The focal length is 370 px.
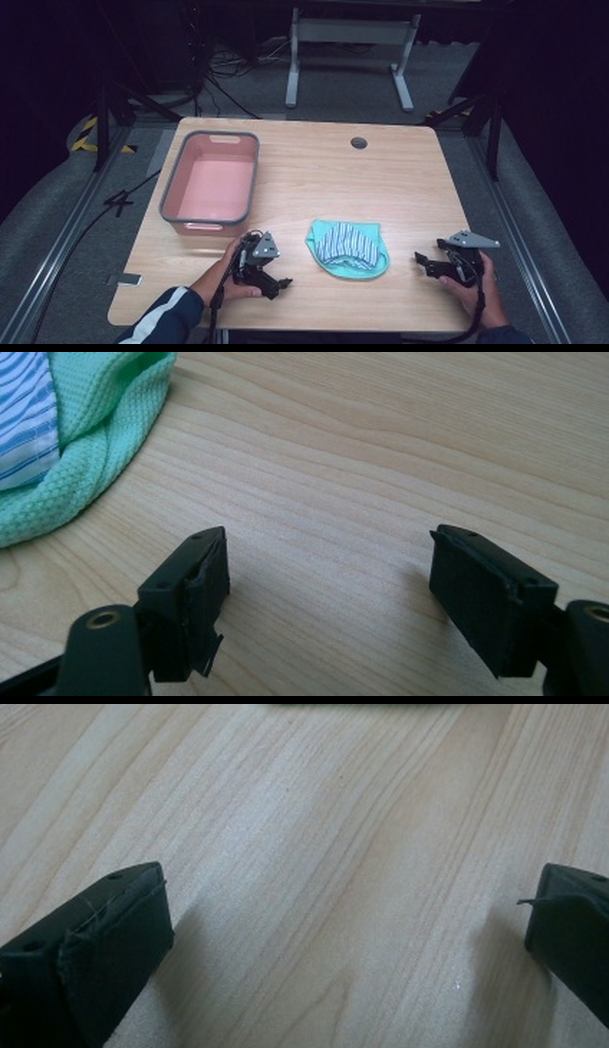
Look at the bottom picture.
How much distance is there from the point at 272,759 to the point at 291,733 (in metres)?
0.012

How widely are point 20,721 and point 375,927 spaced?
0.456 feet

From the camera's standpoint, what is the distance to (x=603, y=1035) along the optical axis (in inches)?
3.34

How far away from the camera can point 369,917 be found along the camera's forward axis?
9.8cm

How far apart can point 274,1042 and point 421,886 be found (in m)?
0.056

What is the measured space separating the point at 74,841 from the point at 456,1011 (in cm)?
11.6

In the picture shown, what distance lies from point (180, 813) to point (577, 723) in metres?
0.138

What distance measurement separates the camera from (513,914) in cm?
9.8

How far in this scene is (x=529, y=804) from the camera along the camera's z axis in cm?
11.1

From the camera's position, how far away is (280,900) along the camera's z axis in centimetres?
10.1

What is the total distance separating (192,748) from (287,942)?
0.073 m

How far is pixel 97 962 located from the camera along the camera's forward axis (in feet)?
0.205

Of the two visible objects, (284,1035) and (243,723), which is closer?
(284,1035)

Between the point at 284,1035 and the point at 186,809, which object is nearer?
the point at 284,1035

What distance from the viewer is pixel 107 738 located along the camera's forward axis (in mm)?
127

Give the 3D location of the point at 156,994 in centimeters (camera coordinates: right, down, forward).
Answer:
(-3.7, 3.0, 9.2)

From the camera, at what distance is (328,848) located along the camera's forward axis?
4.22 inches

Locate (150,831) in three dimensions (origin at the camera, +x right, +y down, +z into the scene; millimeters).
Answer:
(-46, -13, 111)

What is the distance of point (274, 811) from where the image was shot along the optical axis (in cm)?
11.3

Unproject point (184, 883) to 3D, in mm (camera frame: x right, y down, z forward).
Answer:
(-33, 2, 104)

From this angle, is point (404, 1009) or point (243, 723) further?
point (243, 723)
